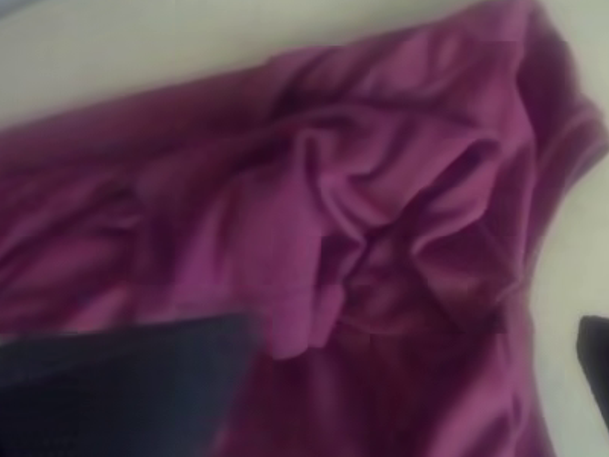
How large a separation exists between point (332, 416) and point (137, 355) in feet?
0.503

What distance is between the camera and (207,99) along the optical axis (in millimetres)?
290

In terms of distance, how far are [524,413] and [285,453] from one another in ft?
0.335

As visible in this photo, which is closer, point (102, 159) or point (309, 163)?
point (309, 163)

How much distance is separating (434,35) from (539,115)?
59 millimetres

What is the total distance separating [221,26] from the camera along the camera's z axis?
310 mm

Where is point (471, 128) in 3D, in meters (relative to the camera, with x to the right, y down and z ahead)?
(0.068, -0.041, 0.204)

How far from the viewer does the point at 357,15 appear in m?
0.273

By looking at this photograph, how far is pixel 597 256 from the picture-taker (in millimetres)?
193

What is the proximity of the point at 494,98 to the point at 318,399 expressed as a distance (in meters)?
0.147

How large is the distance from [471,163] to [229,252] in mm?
112

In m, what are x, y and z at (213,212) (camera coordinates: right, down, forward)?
(-0.042, -0.007, 0.240)

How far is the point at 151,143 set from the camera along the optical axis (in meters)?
0.296

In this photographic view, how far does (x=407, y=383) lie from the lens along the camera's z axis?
0.203m

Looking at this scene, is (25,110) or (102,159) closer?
(102,159)

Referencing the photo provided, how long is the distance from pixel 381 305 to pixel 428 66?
10.6 centimetres

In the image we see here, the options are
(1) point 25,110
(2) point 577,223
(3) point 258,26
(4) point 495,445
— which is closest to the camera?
(4) point 495,445

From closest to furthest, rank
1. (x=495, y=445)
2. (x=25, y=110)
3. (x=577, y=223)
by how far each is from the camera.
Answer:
1. (x=495, y=445)
2. (x=577, y=223)
3. (x=25, y=110)

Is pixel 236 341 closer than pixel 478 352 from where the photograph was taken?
Yes

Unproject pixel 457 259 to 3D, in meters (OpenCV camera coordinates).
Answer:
(0.059, 0.013, 0.199)

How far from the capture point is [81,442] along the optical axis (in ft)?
0.202

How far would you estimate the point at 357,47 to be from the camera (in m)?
0.238

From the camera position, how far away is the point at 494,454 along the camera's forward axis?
17.3 centimetres
